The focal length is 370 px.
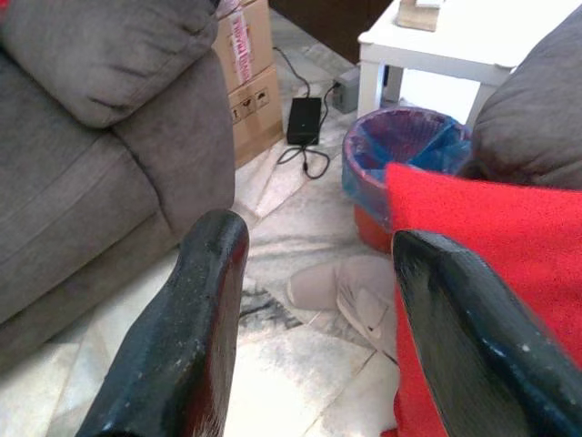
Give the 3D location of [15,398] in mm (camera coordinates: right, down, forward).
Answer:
(-546, 355, 723)

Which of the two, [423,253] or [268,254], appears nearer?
[423,253]

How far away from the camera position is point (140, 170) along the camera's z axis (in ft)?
2.08

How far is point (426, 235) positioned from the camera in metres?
0.10

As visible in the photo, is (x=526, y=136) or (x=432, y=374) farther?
(x=526, y=136)

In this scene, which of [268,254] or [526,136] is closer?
[526,136]

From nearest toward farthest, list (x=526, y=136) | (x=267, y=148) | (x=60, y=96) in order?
1. (x=526, y=136)
2. (x=60, y=96)
3. (x=267, y=148)

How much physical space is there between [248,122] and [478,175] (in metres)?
0.71

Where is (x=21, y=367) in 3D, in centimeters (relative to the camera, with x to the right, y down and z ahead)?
(-56.2, 30.9, 75.7)

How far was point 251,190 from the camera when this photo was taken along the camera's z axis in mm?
1020

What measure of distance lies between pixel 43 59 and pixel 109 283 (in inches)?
16.21

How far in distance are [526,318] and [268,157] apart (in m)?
1.06

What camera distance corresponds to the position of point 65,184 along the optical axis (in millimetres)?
552

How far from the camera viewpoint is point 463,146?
730 millimetres

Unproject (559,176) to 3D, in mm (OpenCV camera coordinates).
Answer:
(238, -37, 327)

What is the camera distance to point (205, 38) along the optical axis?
57.4cm

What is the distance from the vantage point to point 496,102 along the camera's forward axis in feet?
1.24

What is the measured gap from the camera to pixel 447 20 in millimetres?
872

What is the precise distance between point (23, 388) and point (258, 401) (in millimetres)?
476

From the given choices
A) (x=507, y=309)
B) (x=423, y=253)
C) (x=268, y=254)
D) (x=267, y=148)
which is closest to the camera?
(x=507, y=309)

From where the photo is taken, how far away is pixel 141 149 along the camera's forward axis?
625 mm

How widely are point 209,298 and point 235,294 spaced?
0.069ft

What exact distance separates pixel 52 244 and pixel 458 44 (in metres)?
0.88
